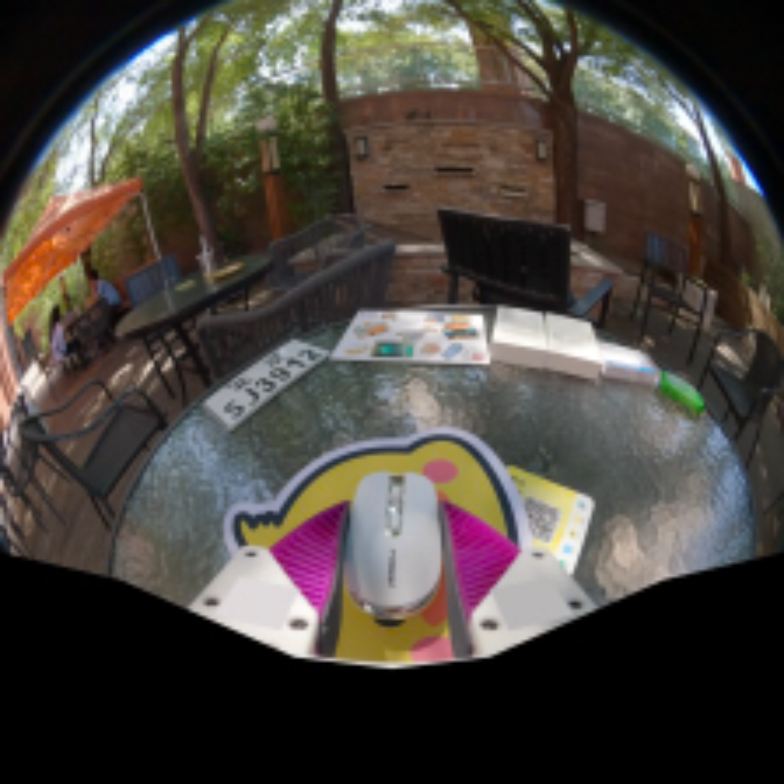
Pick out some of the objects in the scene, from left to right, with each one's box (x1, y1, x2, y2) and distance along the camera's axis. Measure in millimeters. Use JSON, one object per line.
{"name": "dark patio table", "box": [108, 360, 756, 606], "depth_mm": 238}
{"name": "dark patio table", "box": [116, 252, 270, 385], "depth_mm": 792}
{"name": "black metal chair", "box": [196, 242, 396, 378], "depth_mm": 689}
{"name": "white license plate", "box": [203, 340, 329, 430], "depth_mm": 370}
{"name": "yellow cartoon mat", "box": [224, 427, 532, 662], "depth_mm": 251}
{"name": "black metal chair", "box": [270, 214, 364, 294], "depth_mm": 2019}
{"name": "black metal chair", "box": [438, 206, 612, 326], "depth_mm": 811}
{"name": "yellow QR code card", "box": [508, 466, 595, 574], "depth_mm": 205}

